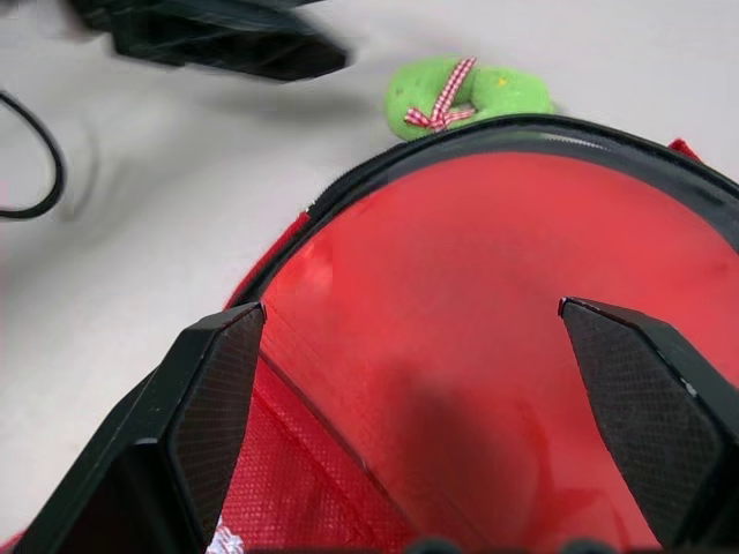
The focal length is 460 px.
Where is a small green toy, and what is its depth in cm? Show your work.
Location: (437, 92)
Opposite edges: (385, 105), (534, 76)
Size in the image = sqrt((534 - 385)^2 + (105 - 76)^2) = 152 px
Actual size ≈ 7.3 cm
Distance = focal length * actual size / size in the image = 460 * 7.3 / 152 = 22.1 cm
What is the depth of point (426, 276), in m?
0.159
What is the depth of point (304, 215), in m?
0.183
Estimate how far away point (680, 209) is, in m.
0.159
